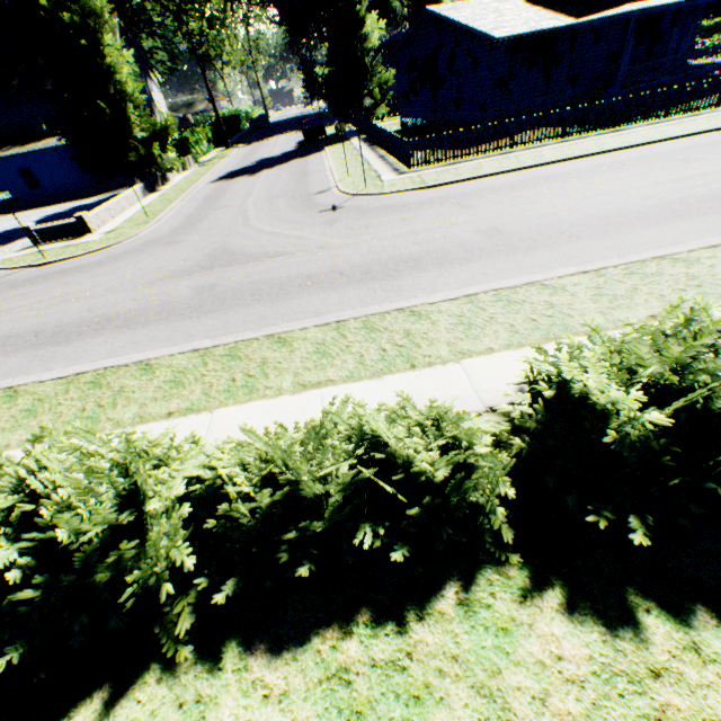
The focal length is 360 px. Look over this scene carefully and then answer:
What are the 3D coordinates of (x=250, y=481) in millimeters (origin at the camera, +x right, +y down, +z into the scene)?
(-1154, 1273, 3789)

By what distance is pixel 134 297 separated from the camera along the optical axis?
10250mm

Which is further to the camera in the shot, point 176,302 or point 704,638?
point 176,302

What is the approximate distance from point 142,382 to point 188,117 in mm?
88956

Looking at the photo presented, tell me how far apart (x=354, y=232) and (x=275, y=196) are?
26.9ft

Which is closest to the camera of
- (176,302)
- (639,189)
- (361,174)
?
(176,302)

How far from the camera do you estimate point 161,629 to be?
335cm

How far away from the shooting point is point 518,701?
274cm

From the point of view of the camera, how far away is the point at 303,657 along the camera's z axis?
3158 mm

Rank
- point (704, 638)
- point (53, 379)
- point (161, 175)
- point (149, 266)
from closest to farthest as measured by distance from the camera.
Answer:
1. point (704, 638)
2. point (53, 379)
3. point (149, 266)
4. point (161, 175)

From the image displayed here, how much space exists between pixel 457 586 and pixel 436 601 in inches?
9.6

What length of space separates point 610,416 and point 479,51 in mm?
26318

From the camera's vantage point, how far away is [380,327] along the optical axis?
6898mm

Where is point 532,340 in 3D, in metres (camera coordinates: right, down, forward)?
(2.80, -0.32, 5.88)

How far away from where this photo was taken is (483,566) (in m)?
3.50

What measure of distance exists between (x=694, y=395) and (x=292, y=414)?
15.0ft

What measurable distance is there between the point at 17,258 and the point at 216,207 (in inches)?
341

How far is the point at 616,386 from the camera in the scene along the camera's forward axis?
11.0 ft

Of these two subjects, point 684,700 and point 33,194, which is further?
point 33,194

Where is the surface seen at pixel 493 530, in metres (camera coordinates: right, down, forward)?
(1.34, 1.70, 3.62)

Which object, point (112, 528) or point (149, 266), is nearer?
point (112, 528)

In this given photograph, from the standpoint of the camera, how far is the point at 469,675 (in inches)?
114

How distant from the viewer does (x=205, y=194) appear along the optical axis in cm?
2111
